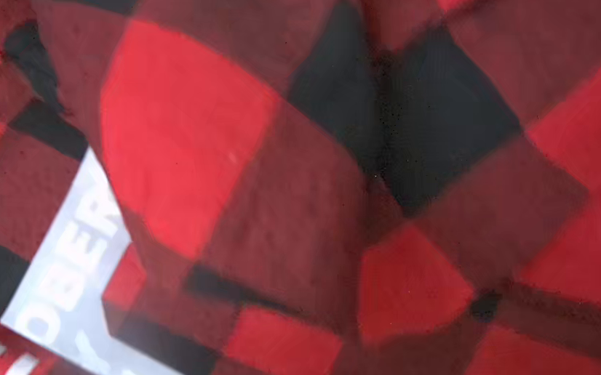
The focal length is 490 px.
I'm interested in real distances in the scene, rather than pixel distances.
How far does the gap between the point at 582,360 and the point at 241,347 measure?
0.325 ft

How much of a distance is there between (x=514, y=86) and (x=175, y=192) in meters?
0.097

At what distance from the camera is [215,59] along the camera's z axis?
4.91 inches

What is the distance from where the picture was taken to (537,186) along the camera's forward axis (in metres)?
0.144

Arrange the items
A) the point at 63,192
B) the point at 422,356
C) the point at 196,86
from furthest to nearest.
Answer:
the point at 63,192 > the point at 422,356 > the point at 196,86

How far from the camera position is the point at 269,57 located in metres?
0.128

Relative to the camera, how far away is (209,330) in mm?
162

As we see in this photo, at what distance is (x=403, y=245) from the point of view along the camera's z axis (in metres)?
0.150

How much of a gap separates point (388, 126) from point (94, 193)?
0.105 metres

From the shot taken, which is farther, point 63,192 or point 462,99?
point 63,192

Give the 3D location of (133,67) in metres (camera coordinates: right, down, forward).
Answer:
(-0.042, -0.027, 0.125)

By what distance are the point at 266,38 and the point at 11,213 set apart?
11.4cm

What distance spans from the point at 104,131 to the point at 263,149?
40 mm

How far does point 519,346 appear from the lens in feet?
0.461

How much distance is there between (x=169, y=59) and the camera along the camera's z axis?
125 mm

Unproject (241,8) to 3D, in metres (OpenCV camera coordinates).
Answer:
(-0.016, -0.042, 0.134)

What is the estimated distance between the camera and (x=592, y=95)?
14.5 centimetres

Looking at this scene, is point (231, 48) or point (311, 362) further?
point (311, 362)

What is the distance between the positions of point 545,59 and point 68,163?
0.508ft

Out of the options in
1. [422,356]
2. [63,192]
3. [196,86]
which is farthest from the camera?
[63,192]

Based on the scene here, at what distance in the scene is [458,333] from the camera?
0.146 meters

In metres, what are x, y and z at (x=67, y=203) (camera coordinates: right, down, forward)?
(-0.086, 0.006, 0.174)

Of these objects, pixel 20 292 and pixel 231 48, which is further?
pixel 20 292
